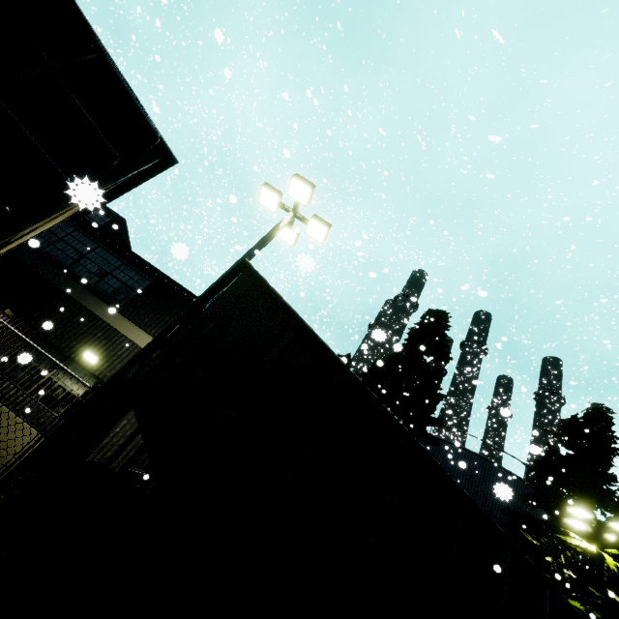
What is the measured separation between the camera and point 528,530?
45.8 feet

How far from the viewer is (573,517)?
13.2 m

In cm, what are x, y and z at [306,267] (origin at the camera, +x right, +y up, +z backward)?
(-3, 34, -248)

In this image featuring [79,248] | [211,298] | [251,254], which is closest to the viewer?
[211,298]

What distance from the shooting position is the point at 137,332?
11031 mm

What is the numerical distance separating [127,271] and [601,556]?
2133 centimetres

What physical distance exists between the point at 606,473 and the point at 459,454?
7.72 m

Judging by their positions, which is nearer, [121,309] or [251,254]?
[251,254]

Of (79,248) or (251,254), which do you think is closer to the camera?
(251,254)

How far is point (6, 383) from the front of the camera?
9273mm

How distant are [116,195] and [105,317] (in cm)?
950

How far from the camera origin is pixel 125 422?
9586 mm

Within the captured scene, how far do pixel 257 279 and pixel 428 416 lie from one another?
19.2 m

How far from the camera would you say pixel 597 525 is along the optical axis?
41.0 feet

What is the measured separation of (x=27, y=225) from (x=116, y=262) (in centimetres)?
1214

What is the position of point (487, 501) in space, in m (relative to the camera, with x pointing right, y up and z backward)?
(10.89, -11.72, -18.89)

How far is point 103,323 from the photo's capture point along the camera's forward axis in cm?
1088

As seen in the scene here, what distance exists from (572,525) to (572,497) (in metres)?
1.90

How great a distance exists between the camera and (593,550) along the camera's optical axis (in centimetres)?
1258

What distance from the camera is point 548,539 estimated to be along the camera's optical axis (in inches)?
538

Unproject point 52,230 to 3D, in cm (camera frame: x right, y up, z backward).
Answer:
(-1016, 312, -1224)

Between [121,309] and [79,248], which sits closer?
[121,309]

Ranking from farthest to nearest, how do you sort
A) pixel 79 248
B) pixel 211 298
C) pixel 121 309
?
pixel 79 248
pixel 121 309
pixel 211 298
